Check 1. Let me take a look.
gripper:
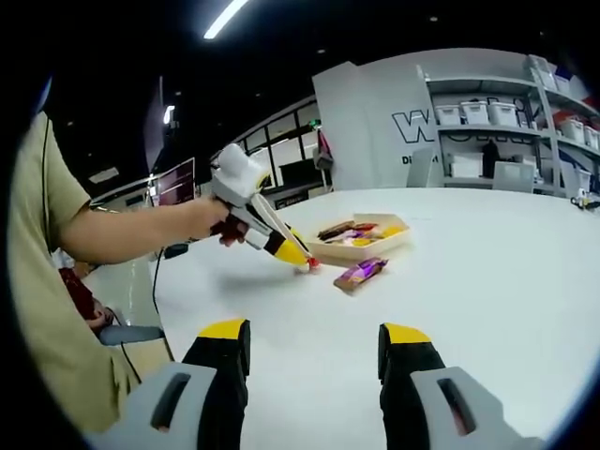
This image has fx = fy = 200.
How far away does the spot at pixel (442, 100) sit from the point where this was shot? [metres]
Roughly 1.604 m.
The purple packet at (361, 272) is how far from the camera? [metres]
Roughly 0.254 m.
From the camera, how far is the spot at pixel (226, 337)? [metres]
Roughly 0.080 m.
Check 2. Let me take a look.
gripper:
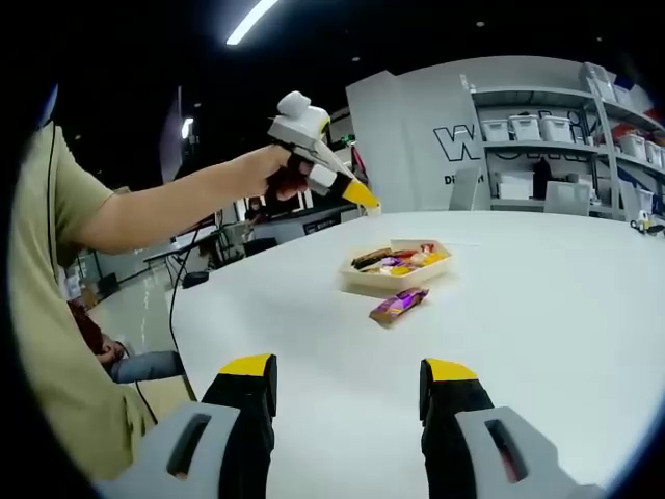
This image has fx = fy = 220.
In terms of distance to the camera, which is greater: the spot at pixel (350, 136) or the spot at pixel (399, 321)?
The spot at pixel (350, 136).
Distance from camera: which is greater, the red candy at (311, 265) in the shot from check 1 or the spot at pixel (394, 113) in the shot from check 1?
The spot at pixel (394, 113) in the shot from check 1.
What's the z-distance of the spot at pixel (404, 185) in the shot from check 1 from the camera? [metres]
Roughly 2.468 m.
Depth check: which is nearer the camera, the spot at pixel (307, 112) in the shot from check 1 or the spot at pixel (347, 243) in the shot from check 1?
The spot at pixel (347, 243) in the shot from check 1.
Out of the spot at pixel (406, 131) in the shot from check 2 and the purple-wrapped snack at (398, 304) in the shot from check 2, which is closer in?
The purple-wrapped snack at (398, 304) in the shot from check 2.
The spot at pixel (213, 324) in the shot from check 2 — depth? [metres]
Roughly 0.314 m.
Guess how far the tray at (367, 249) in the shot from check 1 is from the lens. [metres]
Roughly 0.301 m.
